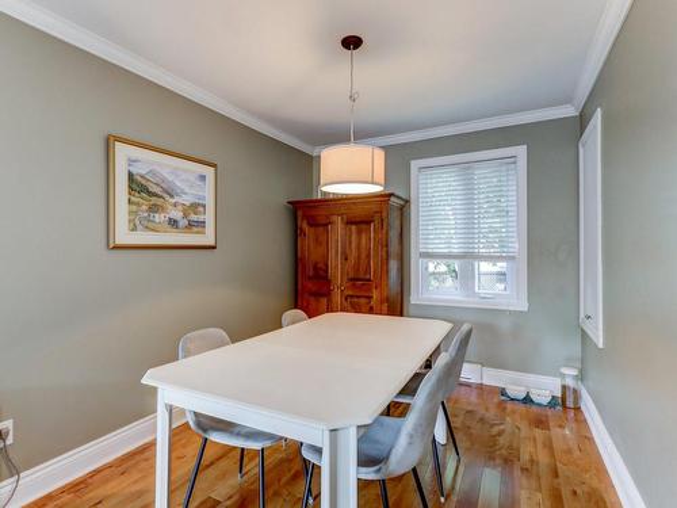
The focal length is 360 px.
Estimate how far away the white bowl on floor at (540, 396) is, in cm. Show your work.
Endpoints: (529, 395), (552, 398)
Real size ≈ 19.3 cm
Apparent size = sqrt((552 - 529)^2 + (398 - 395)^2) = 23 px
Distance from the camera = focal length * real size / apparent size = 360 * 19.3 / 23 = 302.1 cm
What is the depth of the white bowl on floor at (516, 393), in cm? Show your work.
Endpoints: (504, 390), (527, 394)
Real size ≈ 19.8 cm
Apparent size = sqrt((527 - 504)^2 + (394 - 390)^2) = 23 px
Distance from the camera = focal length * real size / apparent size = 360 * 19.8 / 23 = 309.9 cm
